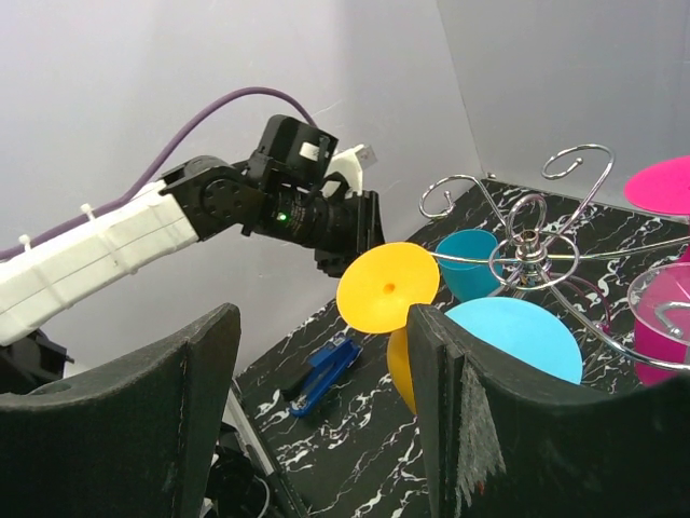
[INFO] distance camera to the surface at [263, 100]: 705 millimeters.
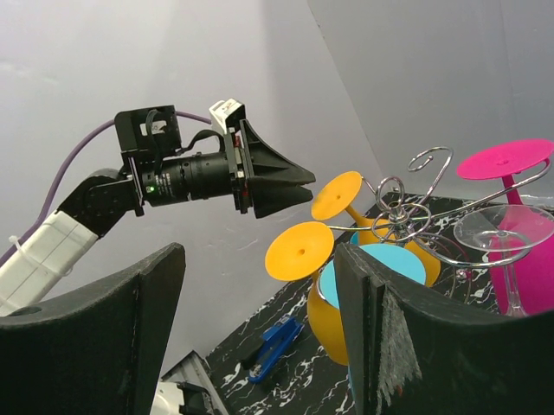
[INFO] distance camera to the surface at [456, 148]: 800 millimeters.
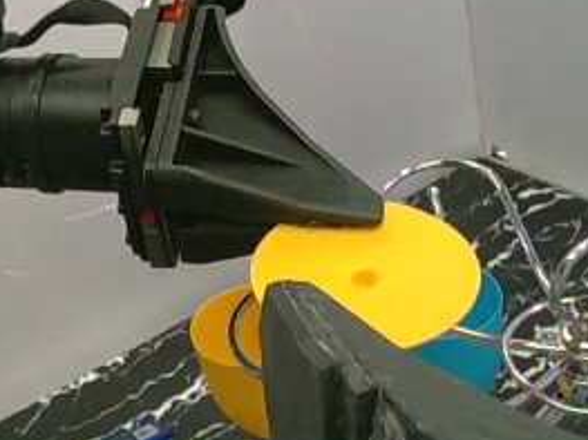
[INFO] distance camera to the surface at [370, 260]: 309 millimeters.
